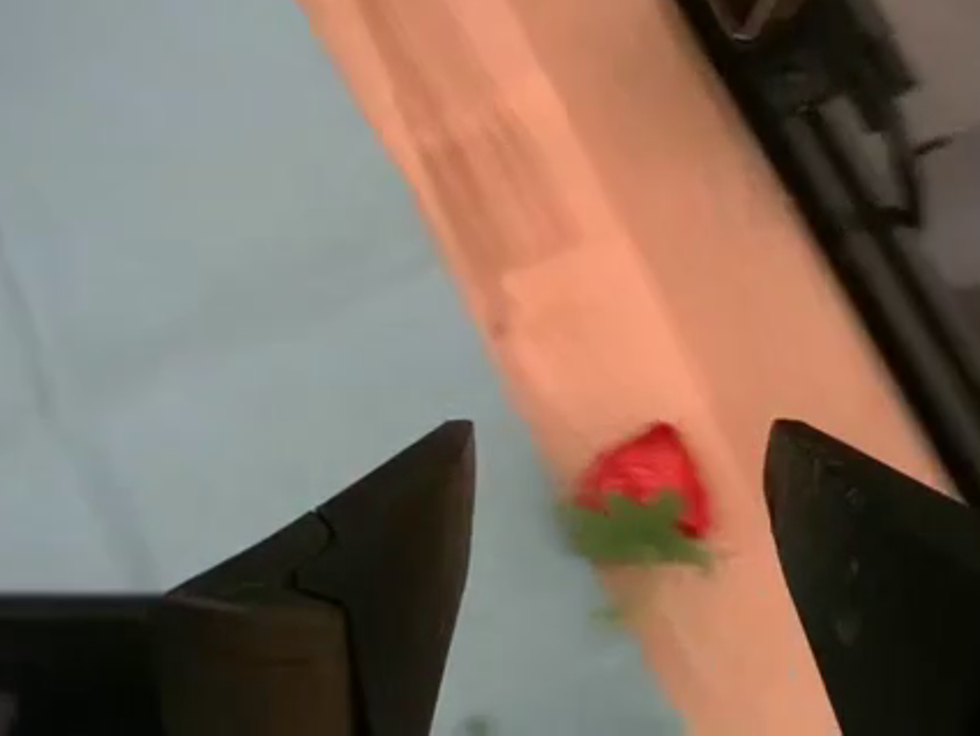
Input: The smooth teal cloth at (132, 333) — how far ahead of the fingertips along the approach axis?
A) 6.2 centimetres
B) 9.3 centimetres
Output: B)
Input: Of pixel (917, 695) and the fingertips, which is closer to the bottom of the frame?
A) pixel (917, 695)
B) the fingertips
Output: A)
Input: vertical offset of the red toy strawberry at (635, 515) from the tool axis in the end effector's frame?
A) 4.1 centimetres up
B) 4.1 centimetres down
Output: B)
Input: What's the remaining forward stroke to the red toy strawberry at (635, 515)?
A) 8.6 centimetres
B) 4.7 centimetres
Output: B)
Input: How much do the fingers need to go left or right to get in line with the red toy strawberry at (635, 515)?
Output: 1.2 centimetres to the right.
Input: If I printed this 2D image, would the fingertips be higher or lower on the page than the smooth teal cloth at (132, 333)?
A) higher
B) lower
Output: B)
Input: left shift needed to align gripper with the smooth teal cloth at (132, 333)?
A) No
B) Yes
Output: B)
